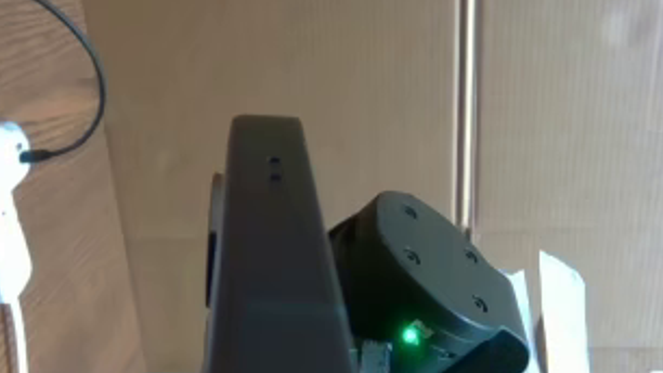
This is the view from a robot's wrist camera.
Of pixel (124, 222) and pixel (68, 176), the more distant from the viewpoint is pixel (124, 222).
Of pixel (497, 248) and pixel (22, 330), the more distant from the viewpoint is pixel (497, 248).
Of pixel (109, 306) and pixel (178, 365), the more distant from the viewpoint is pixel (178, 365).
